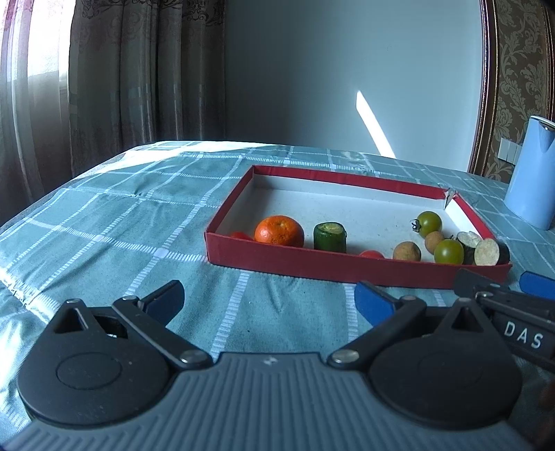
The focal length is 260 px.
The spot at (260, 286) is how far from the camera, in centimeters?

20.8 cm, roughly.

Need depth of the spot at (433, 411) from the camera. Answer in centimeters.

I'd say 3.4 cm.

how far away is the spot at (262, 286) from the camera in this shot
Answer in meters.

Around 0.208 m.

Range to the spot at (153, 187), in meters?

0.375 m or so.

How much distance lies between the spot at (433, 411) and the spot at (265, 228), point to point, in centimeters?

Somewhere around 19.5 cm.

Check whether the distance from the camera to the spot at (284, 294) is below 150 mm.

no

